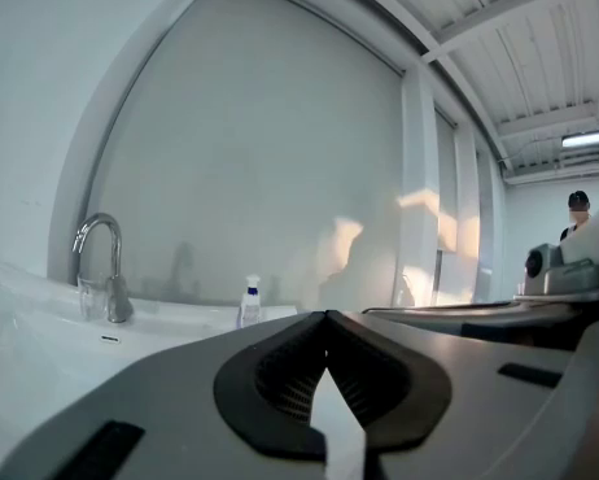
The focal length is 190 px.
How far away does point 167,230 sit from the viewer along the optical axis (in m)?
0.60

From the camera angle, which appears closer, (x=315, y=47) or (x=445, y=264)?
(x=315, y=47)

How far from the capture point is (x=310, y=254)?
32.99 inches

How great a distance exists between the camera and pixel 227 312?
0.55 metres

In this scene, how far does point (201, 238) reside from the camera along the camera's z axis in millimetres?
647

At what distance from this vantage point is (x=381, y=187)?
3.383 feet

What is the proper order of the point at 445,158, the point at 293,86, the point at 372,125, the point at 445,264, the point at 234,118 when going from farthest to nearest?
the point at 445,264, the point at 445,158, the point at 372,125, the point at 293,86, the point at 234,118

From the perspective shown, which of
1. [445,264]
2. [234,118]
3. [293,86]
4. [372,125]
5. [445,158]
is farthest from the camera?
[445,264]

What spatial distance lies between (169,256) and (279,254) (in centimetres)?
39.2

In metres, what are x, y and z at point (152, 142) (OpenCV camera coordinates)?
(-0.510, -0.317, 0.547)

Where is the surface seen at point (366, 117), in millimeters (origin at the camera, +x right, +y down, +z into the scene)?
(377, -713, 967)

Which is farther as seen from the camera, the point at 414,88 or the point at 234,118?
the point at 414,88

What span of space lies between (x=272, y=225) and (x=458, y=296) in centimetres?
184.6

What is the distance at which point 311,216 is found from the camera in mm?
835

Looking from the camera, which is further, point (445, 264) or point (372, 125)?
point (445, 264)

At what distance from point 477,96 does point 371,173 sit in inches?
74.50

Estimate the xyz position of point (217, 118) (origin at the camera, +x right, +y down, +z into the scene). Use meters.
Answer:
(-0.319, -0.444, 0.636)

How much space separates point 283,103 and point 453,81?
6.024ft

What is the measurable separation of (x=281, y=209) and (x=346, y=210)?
0.33 meters

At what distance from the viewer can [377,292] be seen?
41.04 inches

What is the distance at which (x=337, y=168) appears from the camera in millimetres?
887

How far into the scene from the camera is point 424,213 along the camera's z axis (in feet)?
3.28

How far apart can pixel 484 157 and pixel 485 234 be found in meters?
1.05
